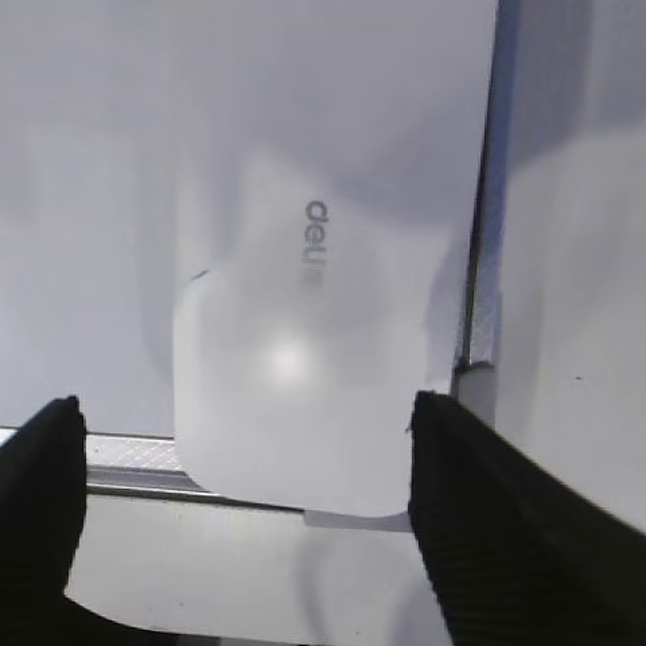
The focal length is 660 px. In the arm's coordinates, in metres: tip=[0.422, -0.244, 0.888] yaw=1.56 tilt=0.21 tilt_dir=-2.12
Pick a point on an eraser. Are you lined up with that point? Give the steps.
Eraser: at (307, 349)
Going straight down, the gripper lands at: (265, 369)
Error right in the image ≈ 0.010 m
Error up in the image ≈ 0.005 m
Image right, in the arm's axes = (cos(yaw), sin(yaw)) = (cos(1.56), sin(1.56)) = (0.011, 1.000)
Image up, in the arm's axes = (-sin(yaw), cos(yaw)) = (-1.000, 0.011)
Move = error right × image right + error up × image up = 0.010 × (0.011, 1.000) + 0.005 × (-1.000, 0.011) = (-0.005, 0.010) m
Goal = tip + move = (0.422, -0.244) + (-0.005, 0.010) = (0.417, -0.234) m
Distance to move = √((-0.005)² + 0.010²) = 0.011 m
Lined up (within 0.02 m)? 0.011 < 0.02, so yes
